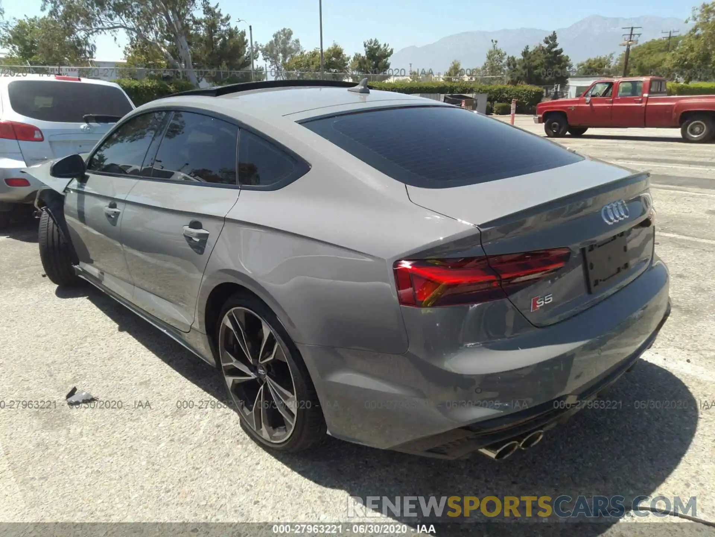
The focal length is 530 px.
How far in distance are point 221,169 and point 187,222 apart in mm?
319

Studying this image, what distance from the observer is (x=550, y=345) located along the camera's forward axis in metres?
1.81

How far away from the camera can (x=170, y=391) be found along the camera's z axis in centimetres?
311

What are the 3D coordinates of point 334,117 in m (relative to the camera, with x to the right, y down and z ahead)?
(-0.11, -0.73, 2.53)

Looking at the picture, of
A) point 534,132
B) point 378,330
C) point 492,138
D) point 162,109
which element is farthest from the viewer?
point 534,132

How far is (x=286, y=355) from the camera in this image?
7.09 ft

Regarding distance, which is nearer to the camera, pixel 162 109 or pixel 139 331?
pixel 162 109

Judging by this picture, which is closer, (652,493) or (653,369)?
(652,493)

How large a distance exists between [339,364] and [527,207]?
2.90 ft

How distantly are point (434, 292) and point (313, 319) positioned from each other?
52 centimetres

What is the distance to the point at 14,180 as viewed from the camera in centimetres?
580

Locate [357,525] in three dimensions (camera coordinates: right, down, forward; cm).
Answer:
(0, 102, 209)

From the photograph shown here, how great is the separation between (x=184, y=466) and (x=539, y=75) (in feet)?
282

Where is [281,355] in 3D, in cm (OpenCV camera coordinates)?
(-32, 37, 224)

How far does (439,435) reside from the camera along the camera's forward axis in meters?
1.82

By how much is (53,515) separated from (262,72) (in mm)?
45063

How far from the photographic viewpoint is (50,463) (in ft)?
8.22

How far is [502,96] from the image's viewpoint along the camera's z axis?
38250 millimetres

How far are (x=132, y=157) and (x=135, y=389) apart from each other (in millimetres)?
1473

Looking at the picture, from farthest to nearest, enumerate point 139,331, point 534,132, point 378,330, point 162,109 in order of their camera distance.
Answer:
point 534,132 > point 139,331 > point 162,109 > point 378,330

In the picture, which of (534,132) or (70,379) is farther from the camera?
(534,132)

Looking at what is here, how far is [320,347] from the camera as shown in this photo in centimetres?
200

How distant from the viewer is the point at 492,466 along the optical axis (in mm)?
2381
